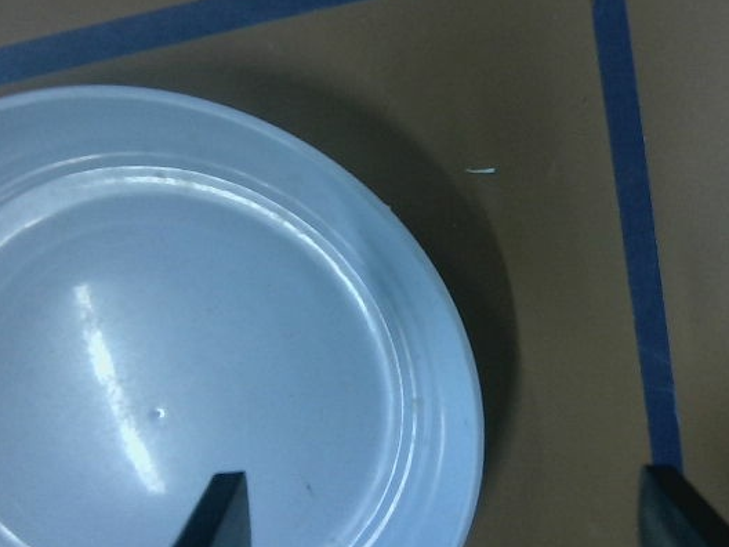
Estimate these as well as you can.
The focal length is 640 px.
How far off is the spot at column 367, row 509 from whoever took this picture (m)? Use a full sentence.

The photo places the spot at column 367, row 509 at a depth of 0.211 metres.

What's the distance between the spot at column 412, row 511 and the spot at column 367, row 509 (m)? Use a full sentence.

The 3D distance between the spot at column 412, row 511 and the spot at column 367, row 509 comes to 0.015 metres.

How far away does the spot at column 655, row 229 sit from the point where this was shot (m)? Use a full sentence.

The scene depth at the spot at column 655, row 229 is 0.188 metres.

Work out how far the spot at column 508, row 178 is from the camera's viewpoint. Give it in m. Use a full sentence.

The photo places the spot at column 508, row 178 at a depth of 0.186 metres.

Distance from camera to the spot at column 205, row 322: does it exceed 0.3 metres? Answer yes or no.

No.

